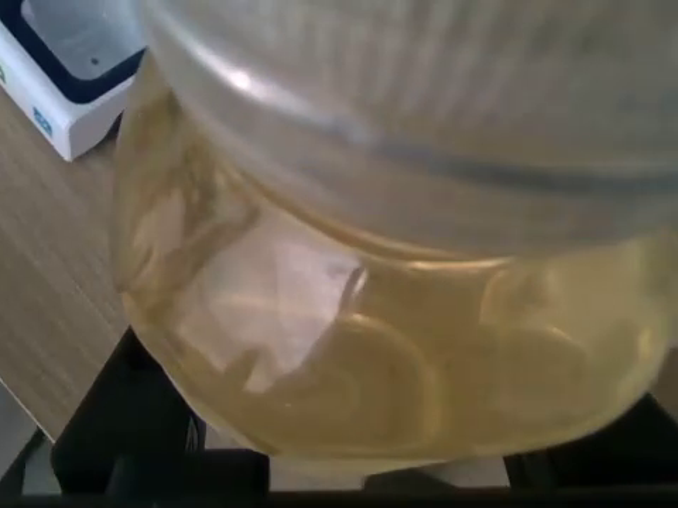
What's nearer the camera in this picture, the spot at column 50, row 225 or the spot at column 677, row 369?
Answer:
spot at column 50, row 225
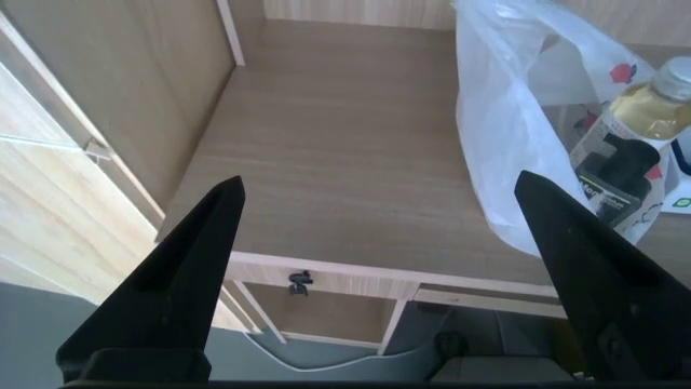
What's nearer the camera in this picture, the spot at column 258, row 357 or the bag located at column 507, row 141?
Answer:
bag located at column 507, row 141
